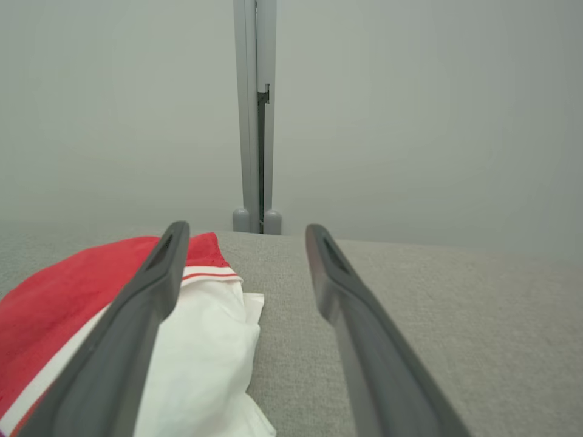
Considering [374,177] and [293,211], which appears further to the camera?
[293,211]

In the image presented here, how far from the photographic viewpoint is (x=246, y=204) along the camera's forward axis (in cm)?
64.3

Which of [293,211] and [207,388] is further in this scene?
[293,211]

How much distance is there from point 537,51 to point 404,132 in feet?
0.696

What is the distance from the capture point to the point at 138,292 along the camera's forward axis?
0.072 metres

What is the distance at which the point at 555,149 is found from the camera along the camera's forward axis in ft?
1.793

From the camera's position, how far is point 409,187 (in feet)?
1.969

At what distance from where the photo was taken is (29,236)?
0.335 meters

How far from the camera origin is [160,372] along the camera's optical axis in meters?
0.137

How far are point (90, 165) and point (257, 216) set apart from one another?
15.55 inches

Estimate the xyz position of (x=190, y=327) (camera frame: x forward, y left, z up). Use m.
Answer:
(0.162, 0.057, -0.062)

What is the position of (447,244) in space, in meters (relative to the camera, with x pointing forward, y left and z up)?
(0.656, -0.320, -0.053)

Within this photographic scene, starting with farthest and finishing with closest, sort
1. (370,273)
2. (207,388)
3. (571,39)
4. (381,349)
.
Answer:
(571,39) > (370,273) > (207,388) > (381,349)

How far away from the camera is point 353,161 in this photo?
0.579 metres

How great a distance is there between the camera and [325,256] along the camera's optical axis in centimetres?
9.1

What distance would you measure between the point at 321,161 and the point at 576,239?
52.7 centimetres

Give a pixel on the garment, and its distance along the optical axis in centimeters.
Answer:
(65, 303), 14.0 centimeters

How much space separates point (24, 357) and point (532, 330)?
0.352 m
